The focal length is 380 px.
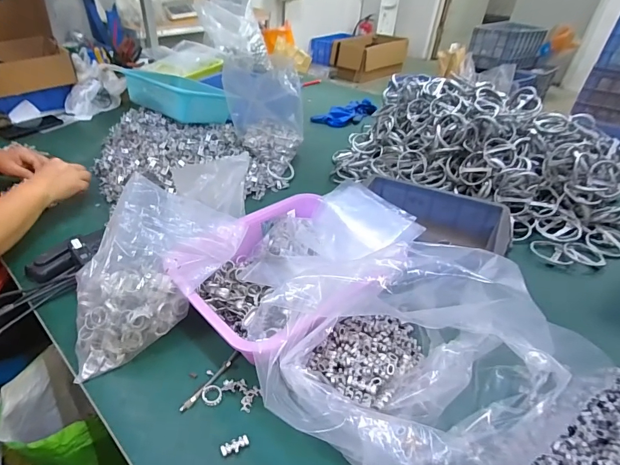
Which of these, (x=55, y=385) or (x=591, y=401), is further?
(x=55, y=385)

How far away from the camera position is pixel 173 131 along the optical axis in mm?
792

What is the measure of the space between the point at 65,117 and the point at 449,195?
3.541 ft

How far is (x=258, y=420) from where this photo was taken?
15.95 inches

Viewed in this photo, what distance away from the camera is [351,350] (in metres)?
0.45

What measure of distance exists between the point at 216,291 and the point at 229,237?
86 millimetres

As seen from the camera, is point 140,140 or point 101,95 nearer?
point 140,140

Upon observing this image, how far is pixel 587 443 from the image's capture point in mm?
408

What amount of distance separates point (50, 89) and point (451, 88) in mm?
1092

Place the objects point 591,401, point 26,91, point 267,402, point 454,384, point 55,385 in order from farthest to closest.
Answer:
point 26,91 > point 55,385 > point 591,401 > point 454,384 > point 267,402

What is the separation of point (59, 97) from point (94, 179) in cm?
49.4

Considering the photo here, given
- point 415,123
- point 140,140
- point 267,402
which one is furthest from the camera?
point 415,123

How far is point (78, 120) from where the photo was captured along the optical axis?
1.07 meters

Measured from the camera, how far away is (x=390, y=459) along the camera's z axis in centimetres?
35.3

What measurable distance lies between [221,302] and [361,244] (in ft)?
0.75

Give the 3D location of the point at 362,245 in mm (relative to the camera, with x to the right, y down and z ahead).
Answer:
(74, 22, 583)

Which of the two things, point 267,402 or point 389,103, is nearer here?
point 267,402

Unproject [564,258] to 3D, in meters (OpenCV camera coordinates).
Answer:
(0.412, 0.046, 0.682)

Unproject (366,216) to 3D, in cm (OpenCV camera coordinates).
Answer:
(8.2, -2.3, 60.4)

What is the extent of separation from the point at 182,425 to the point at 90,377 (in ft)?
0.45

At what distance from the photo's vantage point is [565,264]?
2.218 feet

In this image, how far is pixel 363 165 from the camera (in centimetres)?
86.9

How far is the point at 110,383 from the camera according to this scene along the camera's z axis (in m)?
0.42
